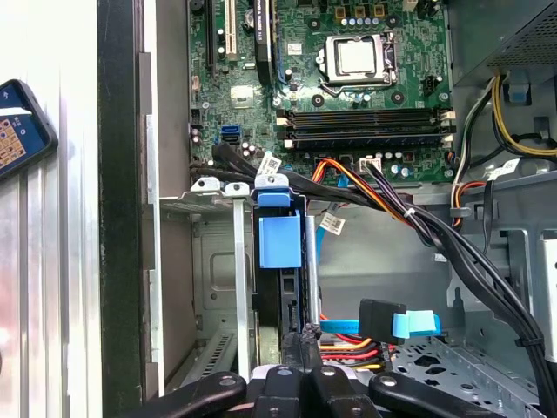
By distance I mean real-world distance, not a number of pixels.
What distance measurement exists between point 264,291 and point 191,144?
188 mm

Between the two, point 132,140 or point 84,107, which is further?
point 84,107

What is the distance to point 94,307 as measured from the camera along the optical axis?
13.04 inches

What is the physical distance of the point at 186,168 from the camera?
0.990ft

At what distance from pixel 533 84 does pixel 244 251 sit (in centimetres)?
34.1

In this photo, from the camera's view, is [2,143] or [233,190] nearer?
[233,190]

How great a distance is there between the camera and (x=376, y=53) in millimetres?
319

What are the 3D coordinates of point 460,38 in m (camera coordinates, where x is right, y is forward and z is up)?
(0.169, 0.316, 0.161)

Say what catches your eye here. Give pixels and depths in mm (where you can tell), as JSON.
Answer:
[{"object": "phone", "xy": [17, 122], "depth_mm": 327}, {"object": "blue data cable", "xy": [400, 324]}]

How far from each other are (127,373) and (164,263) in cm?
9.2

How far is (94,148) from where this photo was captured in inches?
13.33

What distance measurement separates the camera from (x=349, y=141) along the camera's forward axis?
29.5 cm

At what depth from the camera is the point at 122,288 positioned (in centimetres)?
15.9

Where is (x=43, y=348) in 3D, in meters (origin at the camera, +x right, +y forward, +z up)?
(-0.229, 0.331, -0.132)

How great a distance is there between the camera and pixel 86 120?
340mm

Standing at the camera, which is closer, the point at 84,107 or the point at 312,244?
the point at 312,244

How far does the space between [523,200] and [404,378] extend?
0.602ft

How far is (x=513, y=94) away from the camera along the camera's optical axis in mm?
331
